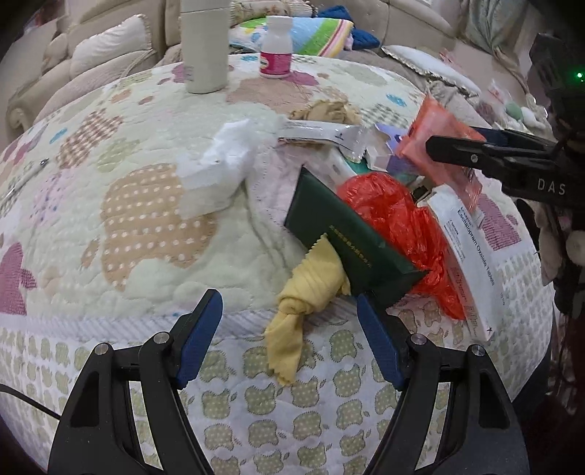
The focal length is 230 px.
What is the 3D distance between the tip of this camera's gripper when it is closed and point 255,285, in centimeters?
2.3

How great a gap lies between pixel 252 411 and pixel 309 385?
0.037 meters

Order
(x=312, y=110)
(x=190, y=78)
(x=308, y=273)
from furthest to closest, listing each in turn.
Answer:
1. (x=190, y=78)
2. (x=312, y=110)
3. (x=308, y=273)

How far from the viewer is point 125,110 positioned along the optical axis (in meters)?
0.220

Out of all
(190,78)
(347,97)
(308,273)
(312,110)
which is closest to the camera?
(308,273)

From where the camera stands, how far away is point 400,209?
115 millimetres

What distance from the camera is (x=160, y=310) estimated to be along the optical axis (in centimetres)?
11.9

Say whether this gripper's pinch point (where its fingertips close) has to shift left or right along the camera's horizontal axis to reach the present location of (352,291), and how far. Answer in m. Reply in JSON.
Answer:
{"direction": "right", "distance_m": 0.038}

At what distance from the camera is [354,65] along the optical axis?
0.387m

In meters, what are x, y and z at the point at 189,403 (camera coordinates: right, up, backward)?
(-0.057, -0.095, -0.094)

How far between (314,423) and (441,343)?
0.348 feet

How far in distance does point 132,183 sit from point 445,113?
28.1 cm

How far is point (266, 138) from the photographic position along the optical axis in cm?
20.4

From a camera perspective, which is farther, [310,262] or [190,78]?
[190,78]

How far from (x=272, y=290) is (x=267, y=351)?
3.8cm

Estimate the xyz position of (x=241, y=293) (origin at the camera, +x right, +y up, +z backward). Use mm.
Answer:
(-29, -33, -132)

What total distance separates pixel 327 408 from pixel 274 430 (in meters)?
0.034

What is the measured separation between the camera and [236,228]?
0.153 meters

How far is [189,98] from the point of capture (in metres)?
0.236

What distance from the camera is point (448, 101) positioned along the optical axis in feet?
2.615

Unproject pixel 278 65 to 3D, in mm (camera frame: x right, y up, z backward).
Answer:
(-17, 260, -265)

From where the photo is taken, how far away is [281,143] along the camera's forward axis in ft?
0.663

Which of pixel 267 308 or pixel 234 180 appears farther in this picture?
pixel 234 180

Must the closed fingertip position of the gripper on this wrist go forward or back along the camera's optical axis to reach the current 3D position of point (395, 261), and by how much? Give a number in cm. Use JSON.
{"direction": "back", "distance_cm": 2.6}

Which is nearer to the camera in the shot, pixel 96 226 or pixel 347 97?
pixel 96 226

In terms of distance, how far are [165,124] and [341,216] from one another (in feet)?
0.736

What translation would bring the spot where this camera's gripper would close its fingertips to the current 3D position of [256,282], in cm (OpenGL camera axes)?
(-2.1, 0.8, -0.6)
